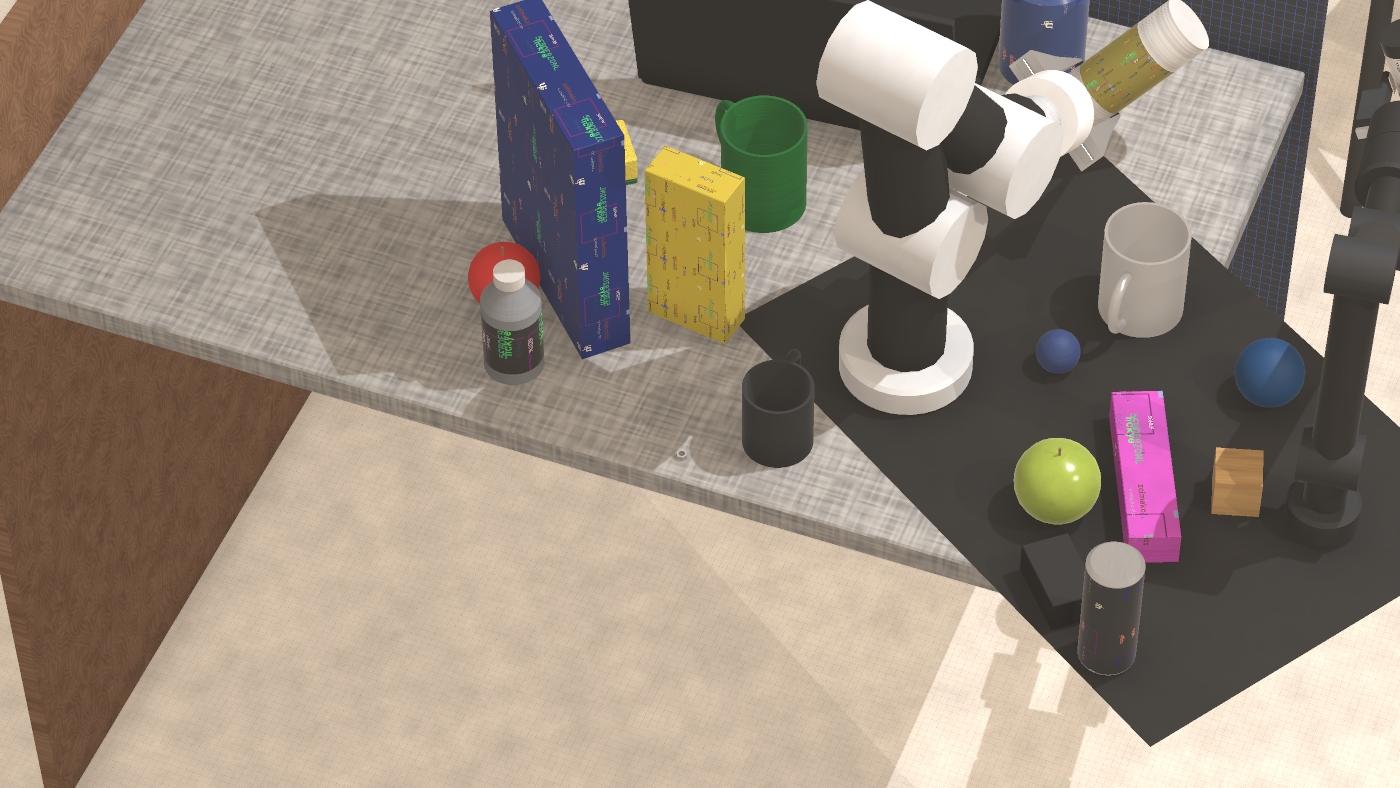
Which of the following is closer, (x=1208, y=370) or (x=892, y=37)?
(x=892, y=37)

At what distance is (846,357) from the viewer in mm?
4110

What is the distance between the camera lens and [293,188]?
431.4 centimetres

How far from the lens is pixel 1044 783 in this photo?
16.116ft

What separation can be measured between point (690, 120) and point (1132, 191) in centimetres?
45.4

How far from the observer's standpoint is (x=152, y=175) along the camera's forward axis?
432.7cm

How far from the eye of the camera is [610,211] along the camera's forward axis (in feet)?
13.198

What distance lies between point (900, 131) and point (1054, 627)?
1.608 ft

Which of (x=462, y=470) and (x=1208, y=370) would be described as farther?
(x=462, y=470)

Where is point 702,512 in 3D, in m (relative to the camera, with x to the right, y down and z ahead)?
(0.003, 0.143, 5.183)

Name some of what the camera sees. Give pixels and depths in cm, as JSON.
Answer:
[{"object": "can", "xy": [1111, 608], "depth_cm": 382.1}, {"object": "box", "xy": [562, 175], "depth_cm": 400.7}]

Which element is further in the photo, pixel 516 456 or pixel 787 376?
pixel 516 456

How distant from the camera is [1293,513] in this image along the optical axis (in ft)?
13.063

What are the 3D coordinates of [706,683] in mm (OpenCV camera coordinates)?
(8, 337, 5011)

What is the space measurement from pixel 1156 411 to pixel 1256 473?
0.394 feet

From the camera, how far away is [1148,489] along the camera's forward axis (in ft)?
13.103

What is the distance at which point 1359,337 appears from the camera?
3.810m

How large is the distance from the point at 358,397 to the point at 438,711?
0.914 m
